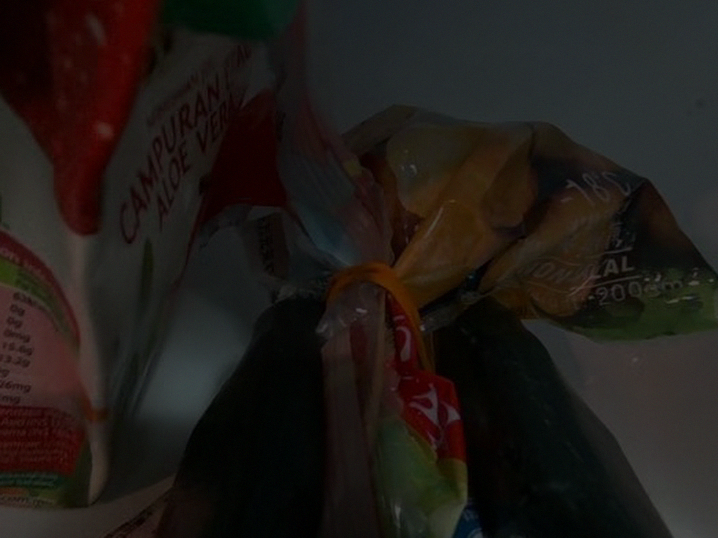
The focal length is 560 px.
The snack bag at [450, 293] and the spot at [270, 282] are 2.8 cm apart.
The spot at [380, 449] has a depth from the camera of 6.1 cm.
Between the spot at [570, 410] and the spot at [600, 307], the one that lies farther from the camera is the spot at [600, 307].
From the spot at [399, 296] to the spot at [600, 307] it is 3.5 cm.
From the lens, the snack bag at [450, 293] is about 8.2 cm away.
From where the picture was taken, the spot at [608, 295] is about 8.6 cm away.
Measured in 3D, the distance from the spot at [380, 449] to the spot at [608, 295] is 4.6 cm.
